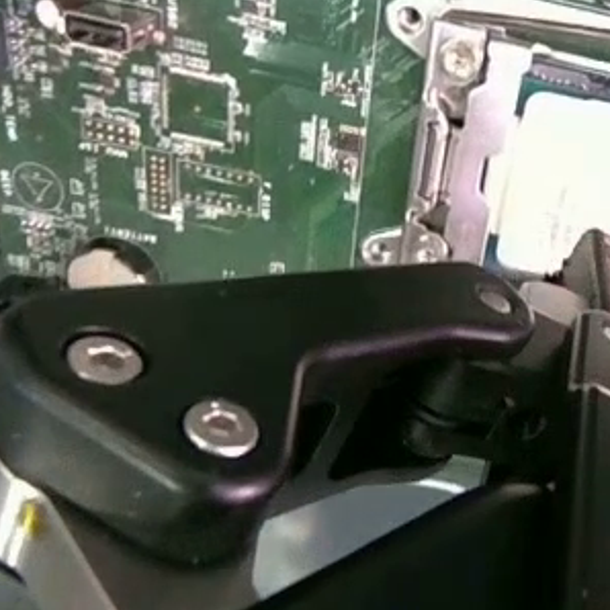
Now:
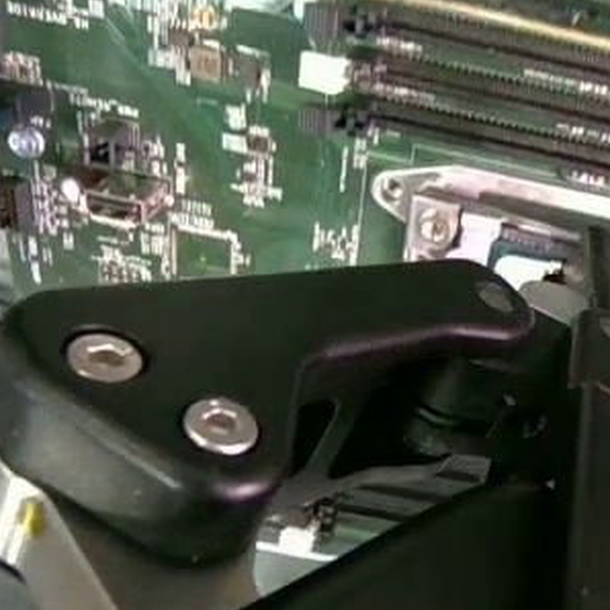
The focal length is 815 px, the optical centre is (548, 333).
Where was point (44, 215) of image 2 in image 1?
[18, 58]
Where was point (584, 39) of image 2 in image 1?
out of view
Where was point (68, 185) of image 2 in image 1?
[44, 6]
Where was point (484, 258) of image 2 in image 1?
[512, 104]
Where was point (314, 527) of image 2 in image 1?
hidden
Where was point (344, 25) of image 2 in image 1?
out of view
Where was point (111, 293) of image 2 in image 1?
on the gripper
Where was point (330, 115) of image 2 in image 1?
out of view
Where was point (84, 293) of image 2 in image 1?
on the gripper
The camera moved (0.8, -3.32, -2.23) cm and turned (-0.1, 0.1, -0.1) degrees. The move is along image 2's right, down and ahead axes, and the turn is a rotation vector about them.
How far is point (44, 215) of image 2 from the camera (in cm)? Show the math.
Match in image 1: (18, 58)
Lens distortion: too large to triangulate
Depth by eye ≈ 20.4 cm
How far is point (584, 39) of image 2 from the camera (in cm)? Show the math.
Match in image 1: out of view, so can't triangulate
Depth by eye ≈ 17.2 cm
